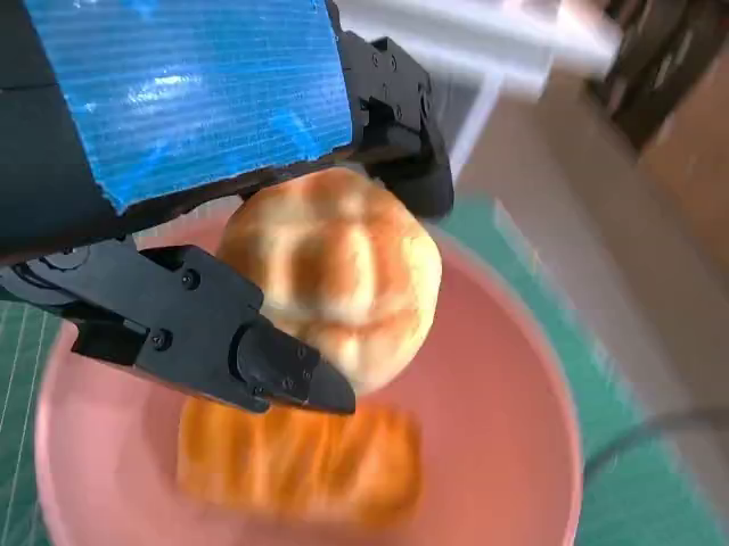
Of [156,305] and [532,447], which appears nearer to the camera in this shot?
[156,305]

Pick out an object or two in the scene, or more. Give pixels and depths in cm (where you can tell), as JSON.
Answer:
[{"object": "flatter orange pastry", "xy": [302, 461]}, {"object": "round bread roll", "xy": [336, 274], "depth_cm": 11.9}]

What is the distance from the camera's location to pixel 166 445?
0.172 meters

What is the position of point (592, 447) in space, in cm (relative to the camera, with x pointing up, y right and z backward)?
(-11.2, 15.0, -28.9)

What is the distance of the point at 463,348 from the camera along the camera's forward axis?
229 millimetres

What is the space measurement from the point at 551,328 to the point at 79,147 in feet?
1.191

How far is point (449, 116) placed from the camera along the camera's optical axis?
1.267 m

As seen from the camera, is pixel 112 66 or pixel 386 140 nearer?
pixel 112 66

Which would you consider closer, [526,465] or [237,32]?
[237,32]

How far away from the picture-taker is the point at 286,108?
7.1cm

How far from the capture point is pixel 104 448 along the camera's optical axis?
14.7 cm

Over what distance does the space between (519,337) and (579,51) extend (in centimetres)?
98.6

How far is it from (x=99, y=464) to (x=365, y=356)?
0.317 ft

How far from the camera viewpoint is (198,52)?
6.0 cm

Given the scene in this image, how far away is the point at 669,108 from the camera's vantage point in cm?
232.6

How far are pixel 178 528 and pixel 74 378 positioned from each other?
2.53 inches

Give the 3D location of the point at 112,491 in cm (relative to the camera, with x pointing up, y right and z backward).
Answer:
(-7.0, -8.1, -14.3)

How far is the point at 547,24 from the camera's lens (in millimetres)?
958
